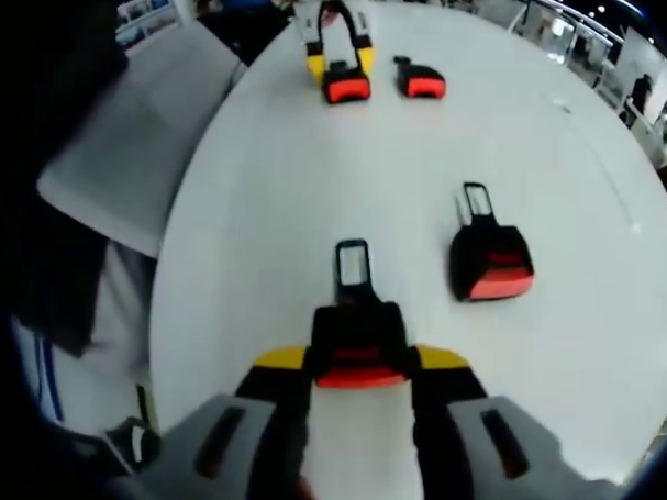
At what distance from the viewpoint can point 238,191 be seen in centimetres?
19.7

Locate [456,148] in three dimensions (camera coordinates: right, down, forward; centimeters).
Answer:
(11.6, -9.7, 18.4)

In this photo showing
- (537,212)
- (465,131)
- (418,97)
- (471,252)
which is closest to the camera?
(471,252)

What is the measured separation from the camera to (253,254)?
0.168 meters

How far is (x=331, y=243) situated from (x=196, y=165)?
0.202 metres

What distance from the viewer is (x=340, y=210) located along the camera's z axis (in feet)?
0.566

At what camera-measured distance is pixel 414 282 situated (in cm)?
14.3

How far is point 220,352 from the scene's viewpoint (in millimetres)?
141

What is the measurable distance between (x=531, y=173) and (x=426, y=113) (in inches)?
5.17

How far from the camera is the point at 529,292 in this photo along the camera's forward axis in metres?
0.124

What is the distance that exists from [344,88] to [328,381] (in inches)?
10.30

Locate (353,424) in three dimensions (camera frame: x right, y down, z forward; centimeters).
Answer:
(1.0, 10.6, 11.2)

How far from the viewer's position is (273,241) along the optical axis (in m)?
0.170

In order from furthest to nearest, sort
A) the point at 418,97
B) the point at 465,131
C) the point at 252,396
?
1. the point at 418,97
2. the point at 465,131
3. the point at 252,396

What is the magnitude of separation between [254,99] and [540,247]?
388 millimetres

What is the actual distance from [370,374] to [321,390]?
4.2 centimetres

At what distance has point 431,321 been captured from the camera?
13.1 centimetres

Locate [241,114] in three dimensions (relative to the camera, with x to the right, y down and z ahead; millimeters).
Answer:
(-129, -183, 261)

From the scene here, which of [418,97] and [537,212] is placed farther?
[418,97]

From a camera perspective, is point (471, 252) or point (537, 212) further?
point (537, 212)

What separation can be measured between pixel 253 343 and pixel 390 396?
0.309ft

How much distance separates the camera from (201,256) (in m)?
0.175
